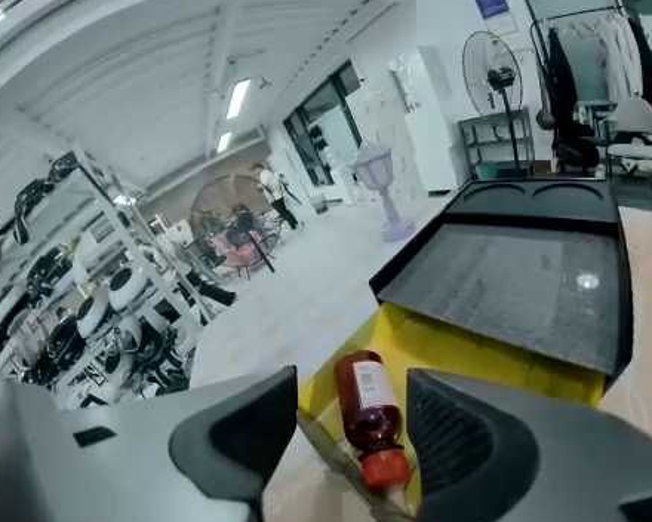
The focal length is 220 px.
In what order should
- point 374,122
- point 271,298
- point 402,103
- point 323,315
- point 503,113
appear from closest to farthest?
point 323,315
point 271,298
point 503,113
point 402,103
point 374,122

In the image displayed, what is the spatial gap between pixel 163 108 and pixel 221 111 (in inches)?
45.37

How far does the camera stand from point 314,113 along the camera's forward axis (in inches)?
189.43

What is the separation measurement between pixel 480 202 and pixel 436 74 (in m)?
2.896

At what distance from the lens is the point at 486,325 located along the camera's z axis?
13.5 cm

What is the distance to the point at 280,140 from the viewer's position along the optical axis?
562.9cm

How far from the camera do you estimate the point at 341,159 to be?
16.513 feet

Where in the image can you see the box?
(494,358)

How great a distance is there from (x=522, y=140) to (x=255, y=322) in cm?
304.2

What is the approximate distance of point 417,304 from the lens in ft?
0.601

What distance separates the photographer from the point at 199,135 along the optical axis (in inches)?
174.18

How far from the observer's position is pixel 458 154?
224.8cm

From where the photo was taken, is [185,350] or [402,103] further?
[402,103]

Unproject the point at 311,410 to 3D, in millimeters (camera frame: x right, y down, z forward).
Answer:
(-16, 140, 189)

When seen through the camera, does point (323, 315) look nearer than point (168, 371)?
Yes

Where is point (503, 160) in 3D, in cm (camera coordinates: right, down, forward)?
(211.2, -123.1, 210.1)

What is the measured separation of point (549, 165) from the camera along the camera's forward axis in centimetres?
170.7

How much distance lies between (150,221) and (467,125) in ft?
22.439
